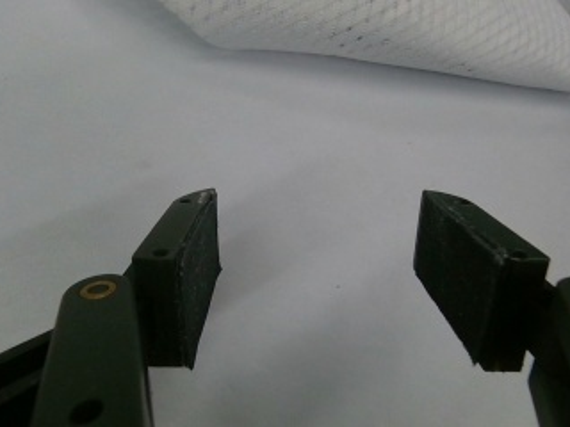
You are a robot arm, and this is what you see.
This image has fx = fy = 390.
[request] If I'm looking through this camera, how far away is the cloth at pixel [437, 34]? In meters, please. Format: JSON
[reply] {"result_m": 0.167}
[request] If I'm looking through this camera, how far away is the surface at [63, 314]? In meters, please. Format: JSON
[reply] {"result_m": 0.062}
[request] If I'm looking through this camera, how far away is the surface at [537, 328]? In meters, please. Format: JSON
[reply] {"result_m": 0.072}
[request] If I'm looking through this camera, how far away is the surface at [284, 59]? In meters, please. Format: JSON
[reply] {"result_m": 0.170}
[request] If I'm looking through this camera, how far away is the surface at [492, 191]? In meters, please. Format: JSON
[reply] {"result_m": 0.177}
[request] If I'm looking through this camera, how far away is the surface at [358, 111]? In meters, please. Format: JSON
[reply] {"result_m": 0.171}
